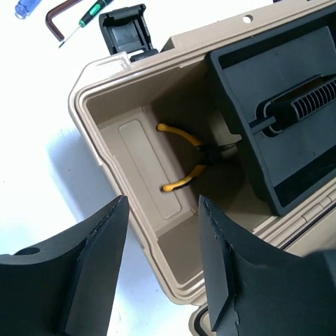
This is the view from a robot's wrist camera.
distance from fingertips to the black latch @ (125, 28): 23 centimetres.
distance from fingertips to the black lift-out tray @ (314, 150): 34 centimetres.
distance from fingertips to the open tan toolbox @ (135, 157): 29 centimetres.
